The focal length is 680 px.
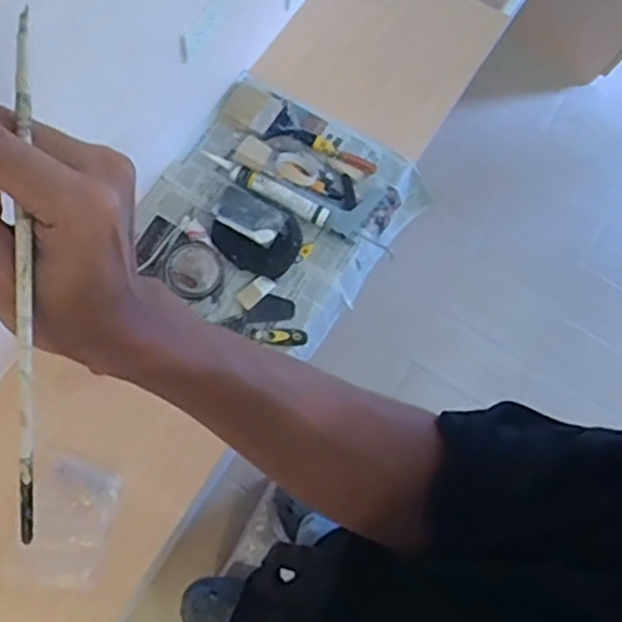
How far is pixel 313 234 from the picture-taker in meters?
1.296

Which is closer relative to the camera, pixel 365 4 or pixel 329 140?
pixel 329 140

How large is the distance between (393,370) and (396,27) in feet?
3.301

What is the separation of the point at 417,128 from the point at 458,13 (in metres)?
0.390

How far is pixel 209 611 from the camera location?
1.323 meters

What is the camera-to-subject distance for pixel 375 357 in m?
2.073

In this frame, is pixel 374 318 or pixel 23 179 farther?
pixel 374 318

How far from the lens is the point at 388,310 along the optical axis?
2.087 m

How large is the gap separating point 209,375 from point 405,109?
1.607 metres

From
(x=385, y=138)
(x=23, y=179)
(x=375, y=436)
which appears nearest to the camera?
(x=23, y=179)

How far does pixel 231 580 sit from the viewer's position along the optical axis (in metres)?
1.371

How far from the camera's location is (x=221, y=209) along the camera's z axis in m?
1.289

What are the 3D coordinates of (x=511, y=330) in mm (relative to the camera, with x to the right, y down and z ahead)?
(597, 54, 2117)

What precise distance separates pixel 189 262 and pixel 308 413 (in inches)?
32.64

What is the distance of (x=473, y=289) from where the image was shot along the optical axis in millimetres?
2124

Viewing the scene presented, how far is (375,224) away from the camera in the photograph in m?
1.349

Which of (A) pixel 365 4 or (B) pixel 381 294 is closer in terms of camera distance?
(A) pixel 365 4

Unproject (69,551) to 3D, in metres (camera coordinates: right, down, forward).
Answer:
(-0.399, 0.393, 1.141)

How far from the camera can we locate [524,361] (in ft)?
6.922

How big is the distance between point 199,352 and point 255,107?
111.9 centimetres

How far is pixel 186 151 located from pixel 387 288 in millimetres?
953

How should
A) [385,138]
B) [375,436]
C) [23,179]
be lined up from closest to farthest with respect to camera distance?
[23,179]
[375,436]
[385,138]

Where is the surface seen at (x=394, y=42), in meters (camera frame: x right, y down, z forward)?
(0.206, -0.656, 1.620)
